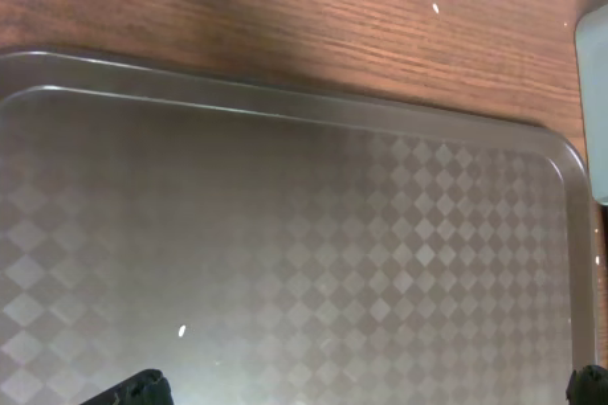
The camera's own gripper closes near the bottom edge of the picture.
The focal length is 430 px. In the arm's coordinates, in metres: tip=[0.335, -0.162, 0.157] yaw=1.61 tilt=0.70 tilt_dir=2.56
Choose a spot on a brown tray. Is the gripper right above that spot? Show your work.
Brown tray: at (313, 250)
Where the gripper would land: (237, 322)
Gap right in the picture: about 0.043 m
Gap up in the picture: about 0.042 m
Picture right, in the arm's axes = (cos(yaw), sin(yaw)) = (cos(1.61), sin(1.61)) = (-0.039, 0.999)
Picture up, in the arm's axes = (-sin(yaw), cos(yaw)) = (-0.999, -0.039)
Move = gap right * picture right + gap up * picture up = 0.043 * (-0.039, 0.999) + 0.042 * (-0.999, -0.039) = (-0.044, 0.041) m
Target = tip + move = (0.335, -0.162) + (-0.044, 0.041) = (0.291, -0.121) m
Distance to move = sqrt((-0.044)^2 + 0.041^2) = 0.060 m
Lined up (within 0.02 m)? 0.060 >= 0.02, so no
